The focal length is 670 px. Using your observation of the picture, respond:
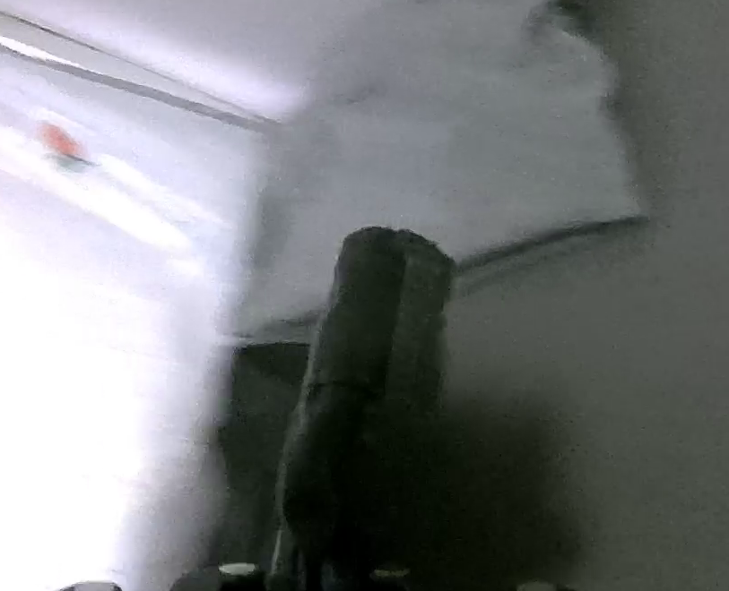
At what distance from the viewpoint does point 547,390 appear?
27.0 cm

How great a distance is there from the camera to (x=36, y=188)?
553 mm

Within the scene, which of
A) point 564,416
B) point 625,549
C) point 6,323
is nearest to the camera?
point 625,549

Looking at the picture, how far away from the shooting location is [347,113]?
44.4cm

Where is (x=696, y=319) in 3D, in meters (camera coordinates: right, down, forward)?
(0.122, 0.006, 0.222)

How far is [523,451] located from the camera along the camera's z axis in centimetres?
26.9

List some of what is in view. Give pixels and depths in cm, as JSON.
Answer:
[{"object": "white garment", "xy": [502, 83], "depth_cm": 30.2}]

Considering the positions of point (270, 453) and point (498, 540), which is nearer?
point (498, 540)

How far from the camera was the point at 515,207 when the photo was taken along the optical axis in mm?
292

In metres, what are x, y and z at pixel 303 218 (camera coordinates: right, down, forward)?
(-0.042, -0.054, 0.462)

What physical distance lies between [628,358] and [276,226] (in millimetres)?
318

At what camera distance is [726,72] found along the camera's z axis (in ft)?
0.790

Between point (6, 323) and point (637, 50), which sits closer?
point (637, 50)

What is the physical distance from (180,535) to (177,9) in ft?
1.571

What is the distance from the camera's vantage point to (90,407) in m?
0.588

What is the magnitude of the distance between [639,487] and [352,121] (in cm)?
30.2

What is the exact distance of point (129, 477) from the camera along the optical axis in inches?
23.95

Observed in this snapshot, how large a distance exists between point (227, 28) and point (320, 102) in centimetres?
12.0
